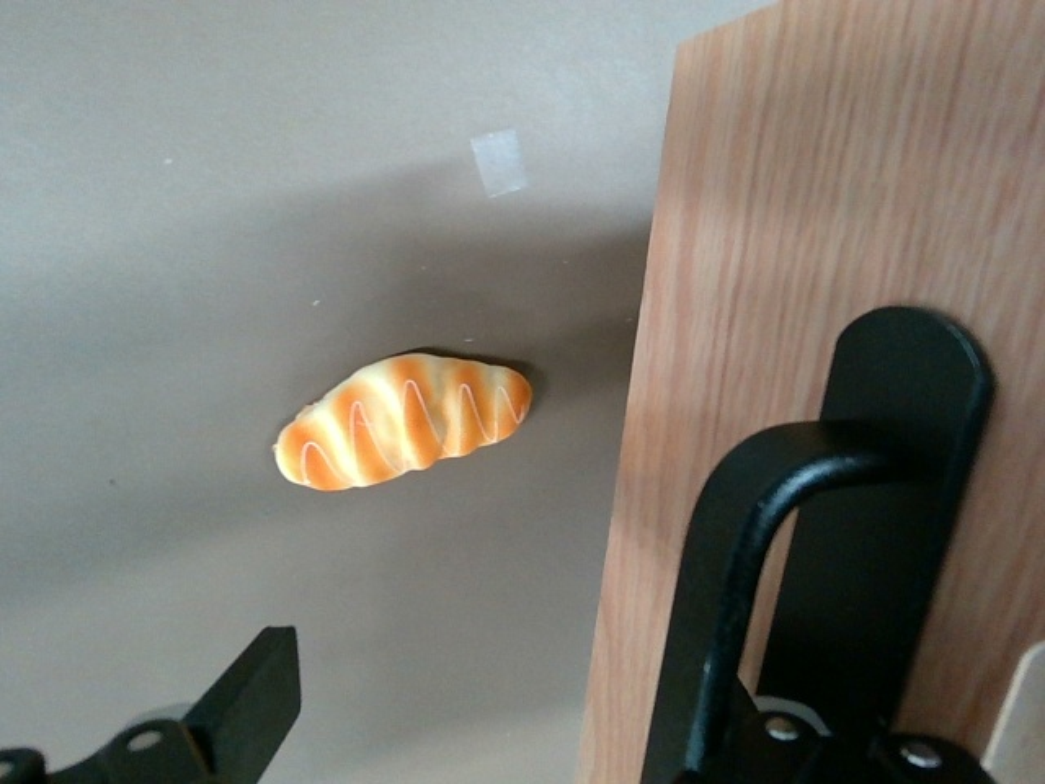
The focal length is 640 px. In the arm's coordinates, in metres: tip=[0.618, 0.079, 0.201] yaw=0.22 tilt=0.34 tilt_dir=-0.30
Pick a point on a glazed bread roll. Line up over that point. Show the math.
Glazed bread roll: at (404, 422)
Going straight down, the gripper lands at: (400, 402)
Gap right in the image ≈ 0.001 m
Gap up in the image ≈ -0.010 m
Image right, in the arm's axes = (cos(yaw), sin(yaw)) = (cos(0.22), sin(0.22)) = (0.976, 0.218)
Image up, in the arm's axes = (-sin(yaw), cos(yaw)) = (-0.218, 0.976)
Move = gap right × image right + gap up × image up = 0.001 × (0.976, 0.218) + (-0.010) × (-0.218, 0.976) = (0.003, -0.010) m
New position = tip + move = (0.618, 0.079) + (0.003, -0.010) = (0.621, 0.069) m
Distance to move = √(0.003² + (-0.010)²) = 0.010 m
Lined up already (within 0.02 m)? 0.010 < 0.02, so yes
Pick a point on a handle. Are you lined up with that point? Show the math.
Handle: at (768, 539)
Going straight down, the gripper lands at: (400, 402)
Gap right in the image ≈ 0.035 m
Gap up in the image ≈ 0.046 m (as if seen from straight overhead; perspective puts the point's pixel below the landing spot)
Image right, in the arm's axes = (cos(yaw), sin(yaw)) = (cos(0.22), sin(0.22)) = (0.976, 0.218)
Image up, in the arm's axes = (-sin(yaw), cos(yaw)) = (-0.218, 0.976)
Move = gap right × image right + gap up × image up = 0.035 × (0.976, 0.218) + 0.046 × (-0.218, 0.976) = (0.024, 0.053) m
New position = tip + move = (0.618, 0.079) + (0.024, 0.053) = (0.642, 0.132) m
Distance to move = √(0.024² + 0.053²) = 0.058 m
Lined up (within 0.02 m)? 0.058 ≥ 0.02, so no
